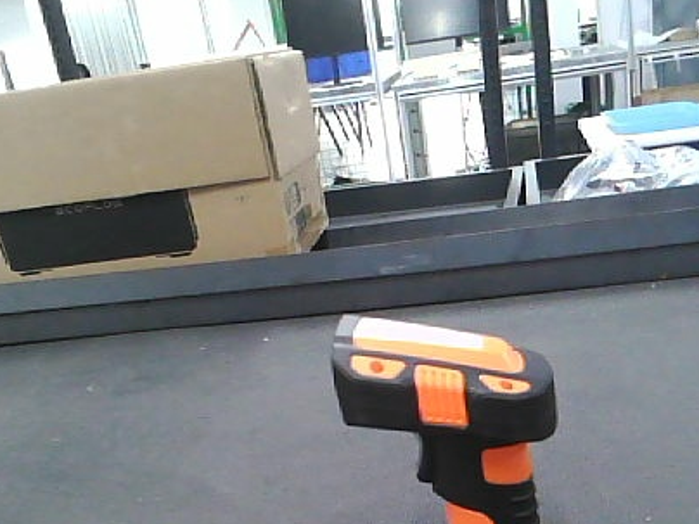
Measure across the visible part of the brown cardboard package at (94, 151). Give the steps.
Physical size ≈ 22.5 cm
Opposite edges: (84, 80), (113, 270)
Size in pixels = √((113 - 84)² + (270 - 80)²) = 192 px
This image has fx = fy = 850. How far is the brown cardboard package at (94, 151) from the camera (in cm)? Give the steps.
Depth = focal length × physical size / size in pixels = 850 × 22.5 / 192 = 99.6 cm
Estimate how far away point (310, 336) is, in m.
0.962
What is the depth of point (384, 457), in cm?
67.2
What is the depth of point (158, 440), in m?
0.764
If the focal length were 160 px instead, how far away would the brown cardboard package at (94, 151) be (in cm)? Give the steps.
Depth = focal length × physical size / size in pixels = 160 × 22.5 / 192 = 18.8 cm
